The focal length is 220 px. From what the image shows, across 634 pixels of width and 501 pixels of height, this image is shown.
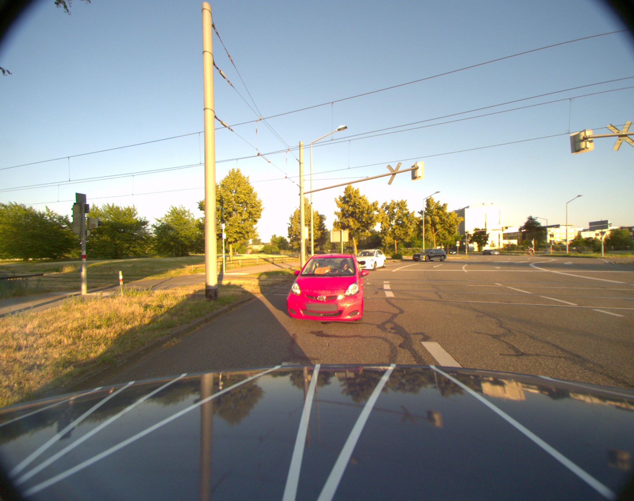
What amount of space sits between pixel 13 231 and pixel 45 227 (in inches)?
117

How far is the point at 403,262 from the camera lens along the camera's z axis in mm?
26551

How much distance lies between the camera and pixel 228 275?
15.9m

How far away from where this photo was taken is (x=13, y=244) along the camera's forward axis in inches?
1186

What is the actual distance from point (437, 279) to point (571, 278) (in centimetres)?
630

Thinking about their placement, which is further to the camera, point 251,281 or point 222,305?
point 251,281

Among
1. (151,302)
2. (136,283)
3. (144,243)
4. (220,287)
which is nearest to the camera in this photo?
(151,302)

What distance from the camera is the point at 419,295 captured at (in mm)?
7859

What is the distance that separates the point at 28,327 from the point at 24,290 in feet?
21.3

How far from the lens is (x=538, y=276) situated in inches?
465

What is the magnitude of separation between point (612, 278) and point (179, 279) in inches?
889

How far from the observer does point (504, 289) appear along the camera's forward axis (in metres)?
8.53

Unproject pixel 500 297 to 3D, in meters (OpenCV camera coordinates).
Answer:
(5.91, 1.44, 7.23)

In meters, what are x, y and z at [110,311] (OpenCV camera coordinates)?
(-5.44, 1.52, 5.84)

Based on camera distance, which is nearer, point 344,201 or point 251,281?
point 251,281

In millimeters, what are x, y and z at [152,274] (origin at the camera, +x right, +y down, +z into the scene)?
(-12773, 1679, 17159)

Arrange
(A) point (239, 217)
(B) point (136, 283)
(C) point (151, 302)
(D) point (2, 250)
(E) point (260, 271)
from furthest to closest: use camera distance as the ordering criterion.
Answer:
(D) point (2, 250) → (A) point (239, 217) → (E) point (260, 271) → (B) point (136, 283) → (C) point (151, 302)

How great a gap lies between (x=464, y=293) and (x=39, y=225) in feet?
176

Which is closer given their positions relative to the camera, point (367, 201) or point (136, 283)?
point (136, 283)

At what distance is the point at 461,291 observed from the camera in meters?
8.24

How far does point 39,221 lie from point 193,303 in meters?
45.5

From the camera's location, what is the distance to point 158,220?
4049 centimetres

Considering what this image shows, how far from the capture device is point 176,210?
140 ft
